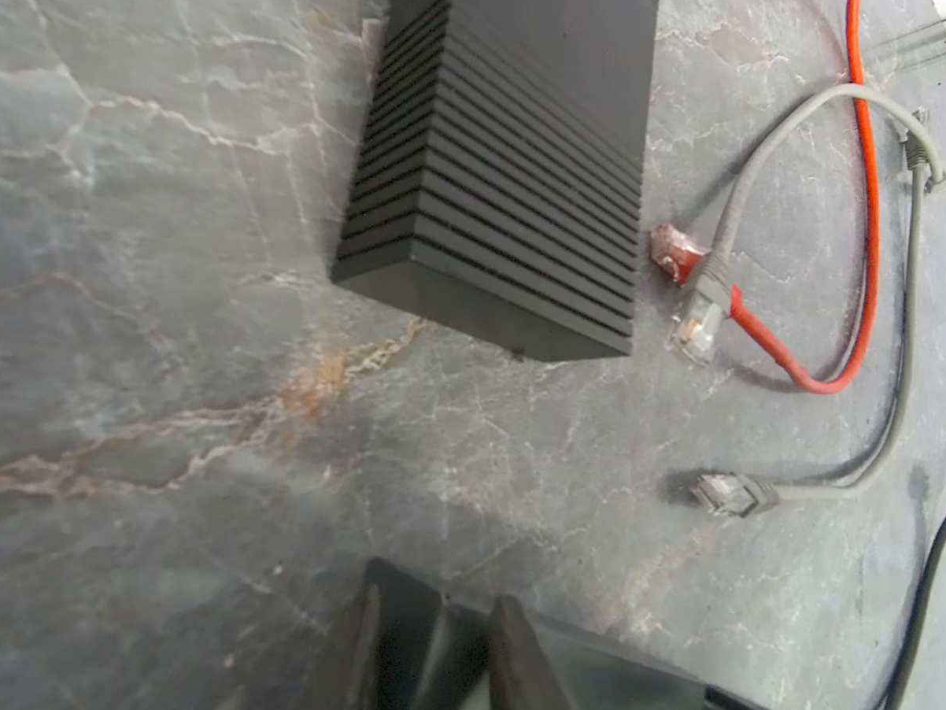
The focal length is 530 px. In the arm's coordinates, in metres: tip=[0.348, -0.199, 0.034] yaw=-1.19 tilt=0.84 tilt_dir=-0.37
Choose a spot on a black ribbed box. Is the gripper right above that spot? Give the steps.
Black ribbed box: at (489, 236)
Spot straight below the gripper: (418, 637)
Gap right in the image ≈ 0.009 m
Gap up in the image ≈ 0.068 m
Image right, in the arm's axes = (cos(yaw), sin(yaw)) = (cos(-1.19), sin(-1.19)) = (0.372, -0.928)
Image up, in the arm's axes = (-sin(yaw), cos(yaw)) = (0.928, 0.372)
Move = gap right × image right + gap up × image up = 0.009 × (0.372, -0.928) + 0.068 × (0.928, 0.372) = (0.066, 0.017) m
New position = tip + move = (0.348, -0.199) + (0.066, 0.017) = (0.414, -0.182) m
Length of the move = √(0.066² + 0.017²) = 0.068 m
Lined up (within 0.02 m)? 0.068 ≥ 0.02, so no
